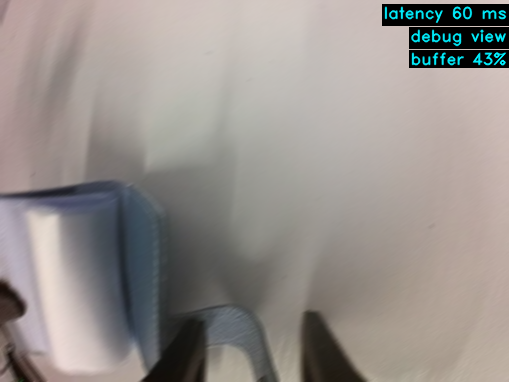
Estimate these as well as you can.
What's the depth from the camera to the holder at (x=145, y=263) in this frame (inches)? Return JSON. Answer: {"value_in": 4.1}
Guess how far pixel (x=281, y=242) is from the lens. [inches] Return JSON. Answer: {"value_in": 4.0}
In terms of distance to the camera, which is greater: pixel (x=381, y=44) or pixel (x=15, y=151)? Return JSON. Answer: {"value": "pixel (x=15, y=151)"}
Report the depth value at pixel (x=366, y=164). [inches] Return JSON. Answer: {"value_in": 3.4}
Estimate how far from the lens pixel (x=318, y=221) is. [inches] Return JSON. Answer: {"value_in": 3.7}
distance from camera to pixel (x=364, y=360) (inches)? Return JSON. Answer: {"value_in": 3.5}
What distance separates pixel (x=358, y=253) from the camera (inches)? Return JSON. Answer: {"value_in": 3.5}
